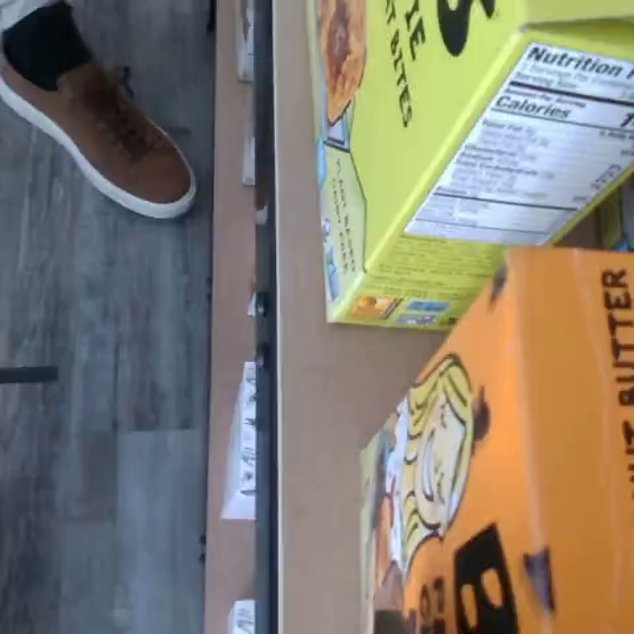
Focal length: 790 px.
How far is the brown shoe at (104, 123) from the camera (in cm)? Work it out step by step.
True size ≈ 10.3 cm
Endpoints: (73, 157), (129, 97)
Size in pixels = sqrt((129 - 73)^2 + (157 - 97)^2) = 82 px
Distance = focal length * true size / size in pixels = 790 * 10.3 / 82 = 99.2 cm
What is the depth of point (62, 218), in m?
1.020
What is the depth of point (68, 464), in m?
0.917
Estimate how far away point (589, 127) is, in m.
0.169
